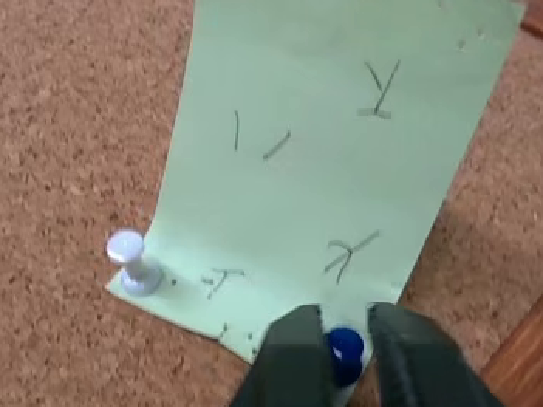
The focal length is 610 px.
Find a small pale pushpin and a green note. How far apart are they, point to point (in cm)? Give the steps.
Small pale pushpin: pixel (126, 246), depth: about 10.8 cm
Green note: pixel (345, 64), depth: about 10.0 cm
Difference in the image plane: about 4.8 cm
Depth difference = 10.8 - 10.0 = 0.8 cm
Distance = sqrt(difference in the image plane^2 + depth difference^2) = sqrt(4.8^2 + 0.8^2) = 4.9 cm
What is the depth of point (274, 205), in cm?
11.4
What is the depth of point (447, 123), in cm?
10.1
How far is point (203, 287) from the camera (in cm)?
11.8
